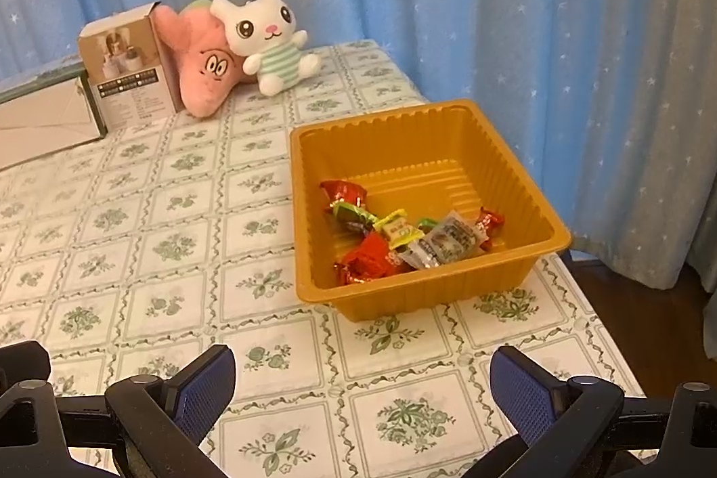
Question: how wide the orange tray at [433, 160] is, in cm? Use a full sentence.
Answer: To fit around the orange tray at [433, 160], the fingers should spread 21.3 cm.

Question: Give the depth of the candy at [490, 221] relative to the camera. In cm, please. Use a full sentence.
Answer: The distance between the lens and the candy at [490, 221] is 46.9 cm.

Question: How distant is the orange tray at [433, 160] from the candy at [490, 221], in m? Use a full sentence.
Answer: The estimated distance from the orange tray at [433, 160] to the candy at [490, 221] is 0.147 m.

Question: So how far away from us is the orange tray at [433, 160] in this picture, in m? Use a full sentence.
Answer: The orange tray at [433, 160] lies at roughly 0.590 m from the camera.

